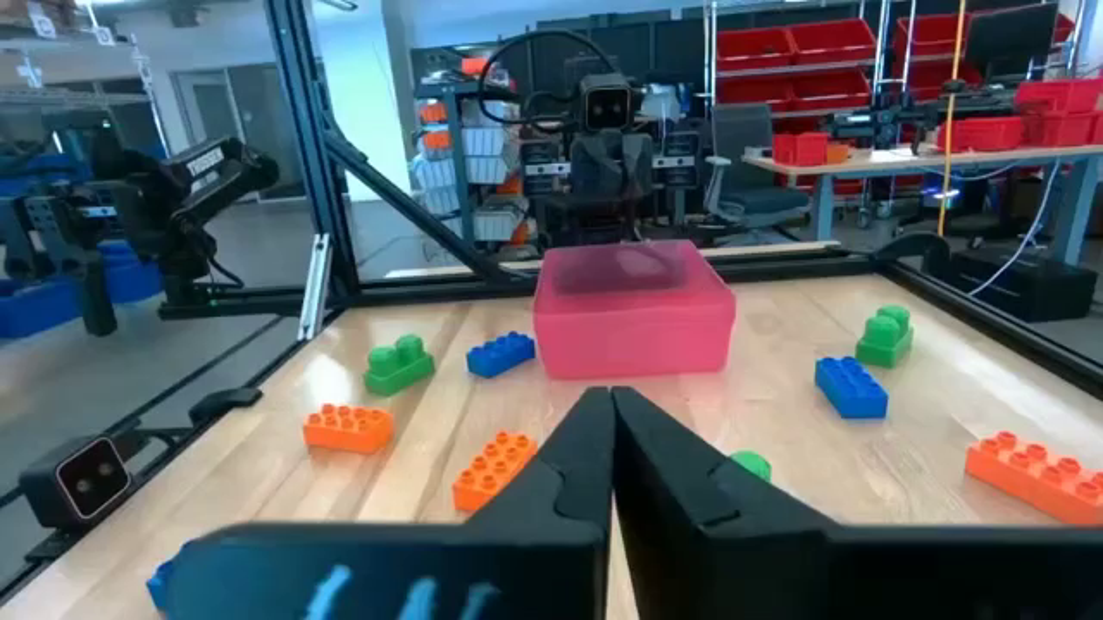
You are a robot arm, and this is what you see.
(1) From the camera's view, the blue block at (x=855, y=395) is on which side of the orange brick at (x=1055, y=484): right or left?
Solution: left
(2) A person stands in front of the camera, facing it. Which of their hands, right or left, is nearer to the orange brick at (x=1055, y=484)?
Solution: left
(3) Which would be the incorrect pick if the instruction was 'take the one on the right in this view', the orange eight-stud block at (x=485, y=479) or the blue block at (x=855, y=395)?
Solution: the orange eight-stud block
